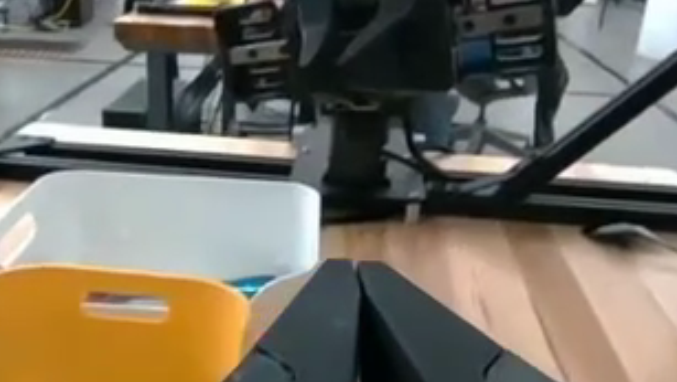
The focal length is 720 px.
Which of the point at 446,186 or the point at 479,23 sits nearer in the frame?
the point at 479,23

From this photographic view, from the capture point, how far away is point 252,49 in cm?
41.2

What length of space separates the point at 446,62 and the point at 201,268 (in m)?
0.247

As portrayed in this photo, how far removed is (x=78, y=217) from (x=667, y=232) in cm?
50.6

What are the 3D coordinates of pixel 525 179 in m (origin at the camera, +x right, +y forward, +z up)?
(0.172, 0.674, 0.011)

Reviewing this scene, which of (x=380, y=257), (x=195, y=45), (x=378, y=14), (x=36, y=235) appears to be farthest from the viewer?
(x=195, y=45)

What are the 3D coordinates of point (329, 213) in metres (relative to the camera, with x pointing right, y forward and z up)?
(-0.009, 0.648, -0.019)

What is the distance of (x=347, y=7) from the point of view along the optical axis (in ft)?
1.221

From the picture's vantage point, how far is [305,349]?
74mm

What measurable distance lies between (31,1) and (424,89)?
561.0 cm

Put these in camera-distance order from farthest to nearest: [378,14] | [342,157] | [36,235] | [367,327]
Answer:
[342,157]
[36,235]
[378,14]
[367,327]

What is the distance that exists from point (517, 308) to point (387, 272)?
17.55 inches

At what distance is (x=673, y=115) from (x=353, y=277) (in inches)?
160.89

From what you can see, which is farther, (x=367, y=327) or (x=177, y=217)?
(x=177, y=217)

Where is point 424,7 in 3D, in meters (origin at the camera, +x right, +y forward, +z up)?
(0.041, 0.345, 0.088)

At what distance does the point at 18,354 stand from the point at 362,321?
344mm

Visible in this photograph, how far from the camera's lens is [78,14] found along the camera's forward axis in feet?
16.792

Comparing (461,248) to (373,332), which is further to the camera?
(461,248)

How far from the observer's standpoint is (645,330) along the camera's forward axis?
50.7 centimetres

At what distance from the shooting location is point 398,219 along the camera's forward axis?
0.657 meters

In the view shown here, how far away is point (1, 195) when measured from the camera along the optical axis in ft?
2.133

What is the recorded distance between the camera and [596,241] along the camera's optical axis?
0.637 meters

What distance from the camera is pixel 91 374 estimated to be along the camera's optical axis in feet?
1.264
